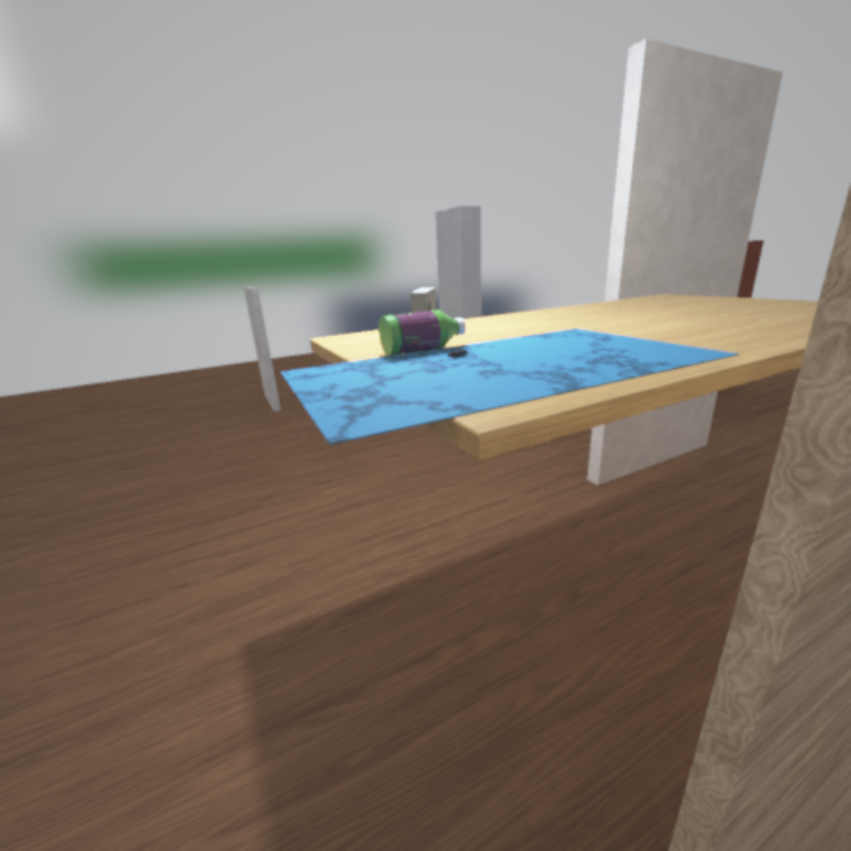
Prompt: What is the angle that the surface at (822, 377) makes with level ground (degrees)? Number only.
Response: 90

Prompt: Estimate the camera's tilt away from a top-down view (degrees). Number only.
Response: 69

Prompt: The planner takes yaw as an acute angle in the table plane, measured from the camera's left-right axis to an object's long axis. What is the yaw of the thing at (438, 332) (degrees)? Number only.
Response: 25

